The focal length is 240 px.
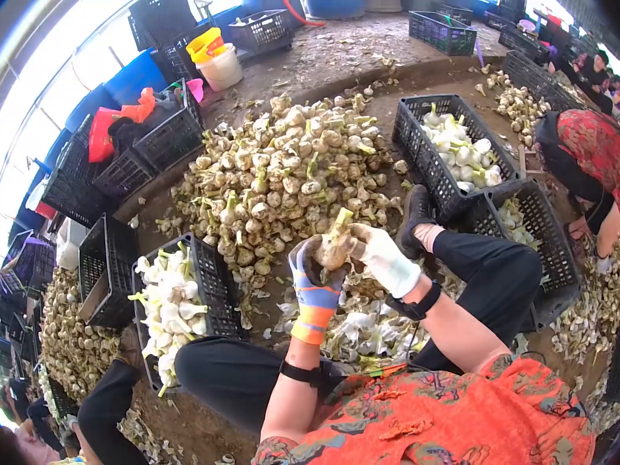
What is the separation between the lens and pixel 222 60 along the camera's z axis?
95.4 centimetres

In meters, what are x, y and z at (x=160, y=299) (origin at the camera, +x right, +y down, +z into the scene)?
(-0.407, 0.176, 0.534)

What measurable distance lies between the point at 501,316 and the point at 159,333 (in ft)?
2.57

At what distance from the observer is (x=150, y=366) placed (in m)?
0.51

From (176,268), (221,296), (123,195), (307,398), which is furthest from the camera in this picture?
(123,195)

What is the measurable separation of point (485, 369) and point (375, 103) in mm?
1147

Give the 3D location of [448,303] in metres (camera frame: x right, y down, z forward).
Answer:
(0.206, 0.105, 0.300)

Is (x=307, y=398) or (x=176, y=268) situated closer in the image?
(x=307, y=398)

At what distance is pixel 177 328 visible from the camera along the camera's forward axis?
0.50 meters

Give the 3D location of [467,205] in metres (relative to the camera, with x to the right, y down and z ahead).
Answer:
(0.505, -0.093, 0.645)

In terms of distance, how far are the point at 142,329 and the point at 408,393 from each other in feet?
2.37

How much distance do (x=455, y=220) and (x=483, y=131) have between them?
366 millimetres

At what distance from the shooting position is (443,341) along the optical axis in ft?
0.99

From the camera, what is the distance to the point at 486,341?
0.26 meters

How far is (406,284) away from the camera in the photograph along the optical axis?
12.75 inches

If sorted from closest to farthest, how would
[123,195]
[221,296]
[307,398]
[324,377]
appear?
1. [307,398]
2. [324,377]
3. [221,296]
4. [123,195]

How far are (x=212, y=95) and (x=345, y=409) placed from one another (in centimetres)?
149.3

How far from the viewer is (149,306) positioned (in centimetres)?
57.5

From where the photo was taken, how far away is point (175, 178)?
3.148 ft

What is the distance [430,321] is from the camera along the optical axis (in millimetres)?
315

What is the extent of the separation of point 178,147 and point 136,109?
0.29 m

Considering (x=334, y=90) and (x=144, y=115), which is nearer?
(x=144, y=115)

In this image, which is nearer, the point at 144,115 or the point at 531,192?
the point at 531,192
